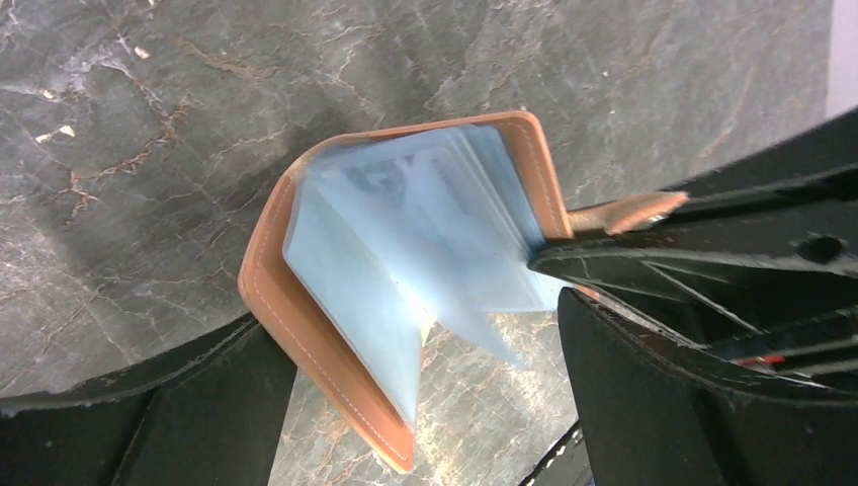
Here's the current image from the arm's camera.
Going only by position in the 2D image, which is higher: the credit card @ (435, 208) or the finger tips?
The credit card @ (435, 208)
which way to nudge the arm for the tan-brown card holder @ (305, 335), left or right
Left
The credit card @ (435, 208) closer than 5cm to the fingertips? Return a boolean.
True
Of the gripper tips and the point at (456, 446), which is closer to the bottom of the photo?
The point at (456, 446)
